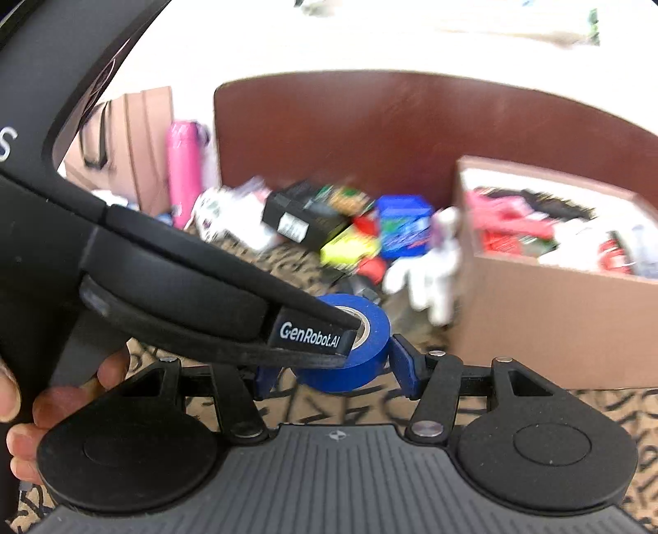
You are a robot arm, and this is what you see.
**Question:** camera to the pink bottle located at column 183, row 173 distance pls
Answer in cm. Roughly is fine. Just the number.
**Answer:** 47

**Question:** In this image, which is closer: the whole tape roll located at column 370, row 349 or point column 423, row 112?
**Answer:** whole tape roll located at column 370, row 349

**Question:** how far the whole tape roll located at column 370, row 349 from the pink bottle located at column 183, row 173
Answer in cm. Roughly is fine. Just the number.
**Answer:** 49

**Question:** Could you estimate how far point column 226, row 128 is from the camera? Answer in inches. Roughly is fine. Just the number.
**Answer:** 18

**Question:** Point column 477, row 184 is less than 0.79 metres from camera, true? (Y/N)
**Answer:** Y

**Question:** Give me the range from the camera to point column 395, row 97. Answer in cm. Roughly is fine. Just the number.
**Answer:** 36

